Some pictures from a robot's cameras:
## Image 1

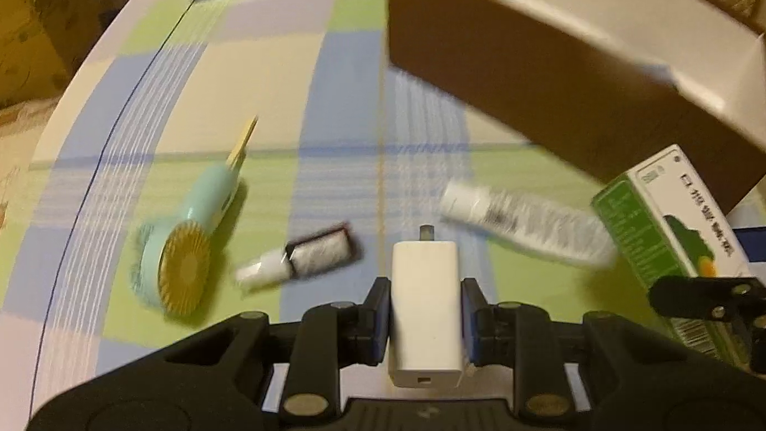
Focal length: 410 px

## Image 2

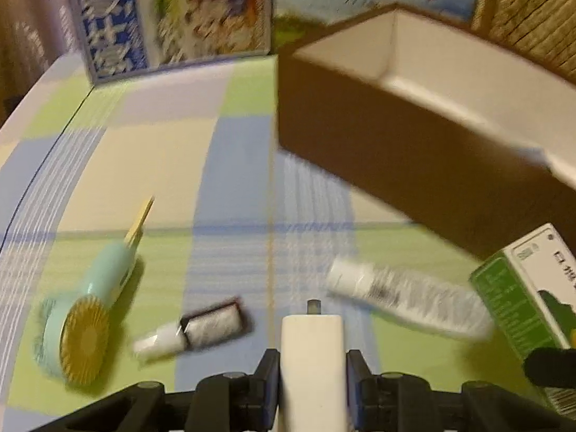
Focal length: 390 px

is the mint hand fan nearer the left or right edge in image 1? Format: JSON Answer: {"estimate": "left"}
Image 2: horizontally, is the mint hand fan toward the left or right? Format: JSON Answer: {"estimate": "left"}
